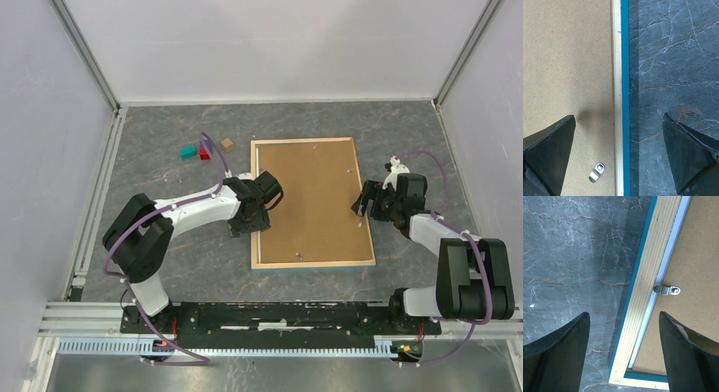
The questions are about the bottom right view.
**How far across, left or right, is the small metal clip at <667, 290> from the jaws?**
Right by 3.8 cm

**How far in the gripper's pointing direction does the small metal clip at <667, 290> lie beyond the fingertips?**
1.9 cm

